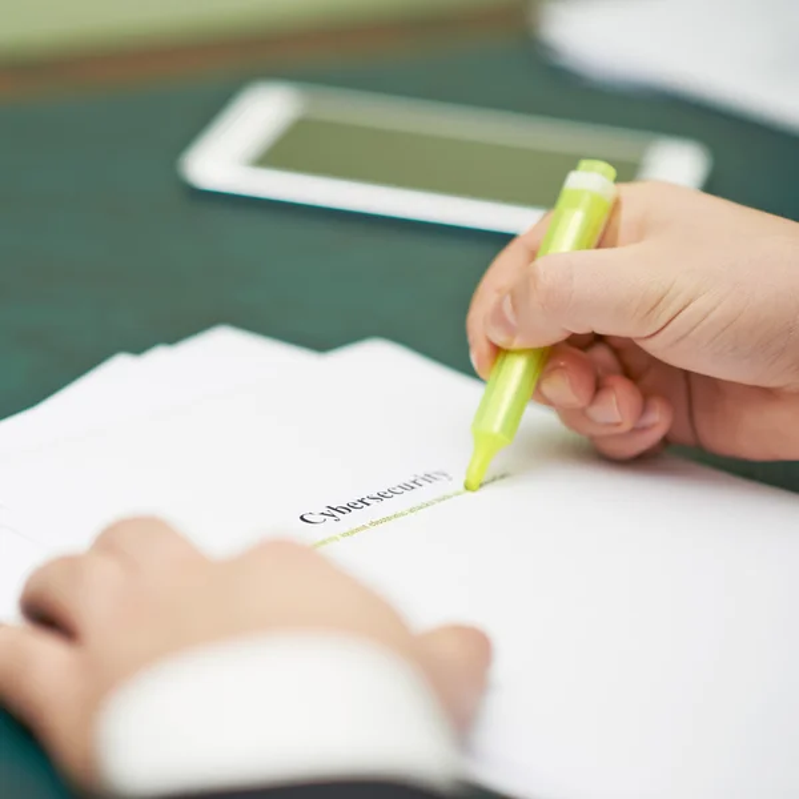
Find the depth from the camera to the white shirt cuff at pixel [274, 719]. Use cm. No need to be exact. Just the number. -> 37
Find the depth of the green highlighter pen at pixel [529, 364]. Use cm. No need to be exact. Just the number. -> 50
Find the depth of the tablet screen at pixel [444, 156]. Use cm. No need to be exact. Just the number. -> 67
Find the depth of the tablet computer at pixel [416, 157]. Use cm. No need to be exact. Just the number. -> 67
